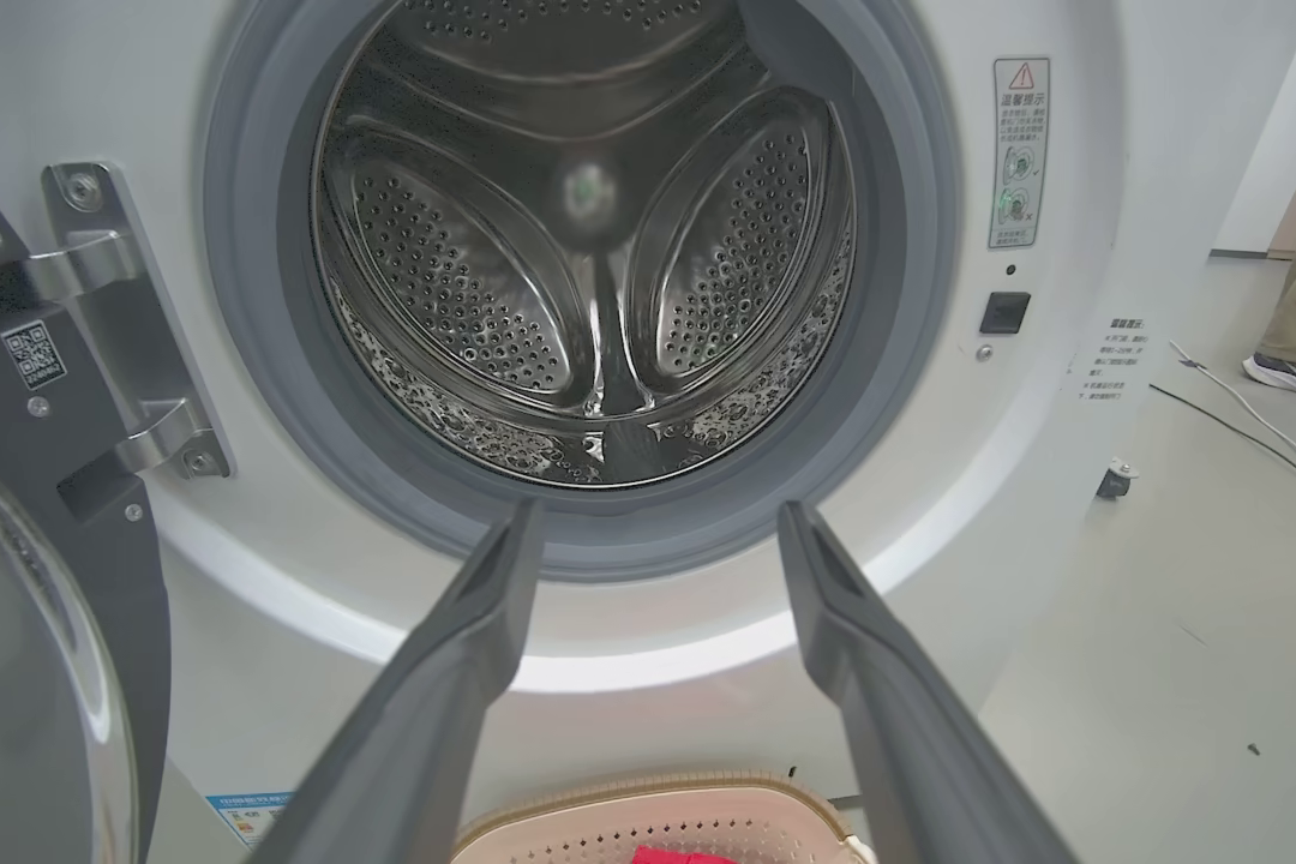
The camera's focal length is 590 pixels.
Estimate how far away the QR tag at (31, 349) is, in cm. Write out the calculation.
Actual size ≈ 1.8 cm
Edges: (20, 326), (48, 382)
Apparent size = √((48 − 20)² + (382 − 326)²) = 63 px
Depth = focal length × actual size ÷ apparent size = 590 × 1.8 ÷ 63 = 16.9 cm
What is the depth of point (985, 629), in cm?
35.5
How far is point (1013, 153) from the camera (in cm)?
22.2
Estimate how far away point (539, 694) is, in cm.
32.6
